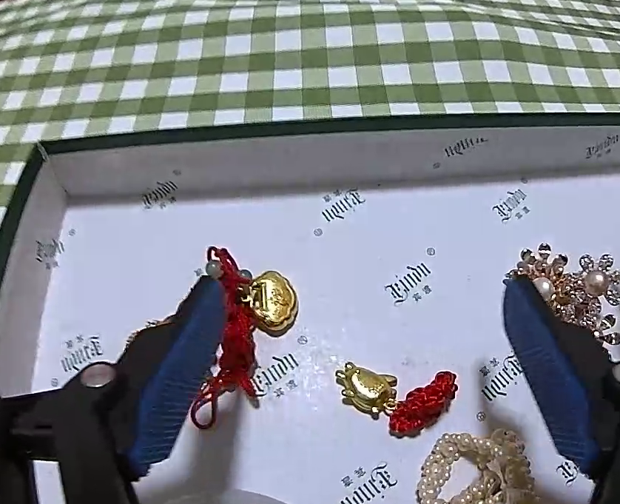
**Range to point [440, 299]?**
about 16.0 cm

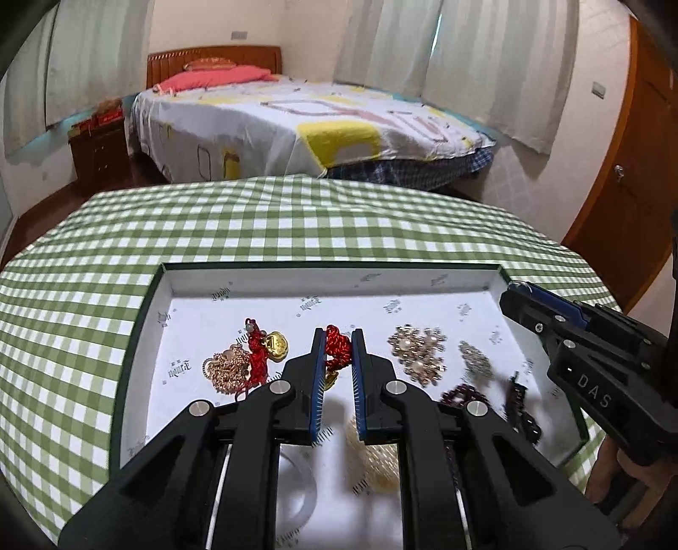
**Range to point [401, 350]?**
about 19.2 cm

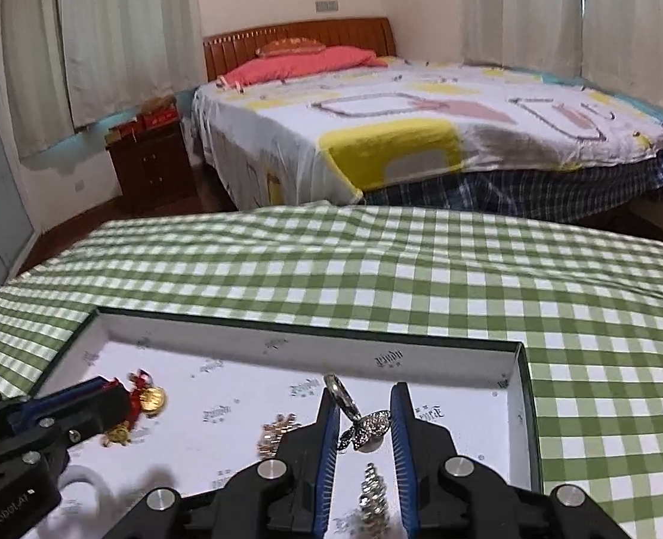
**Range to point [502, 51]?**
about 149.1 cm

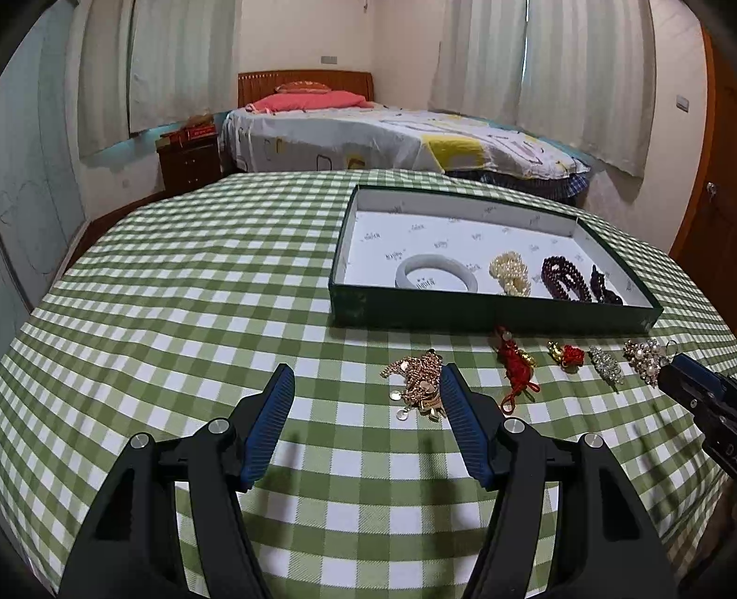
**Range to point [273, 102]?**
about 164.5 cm

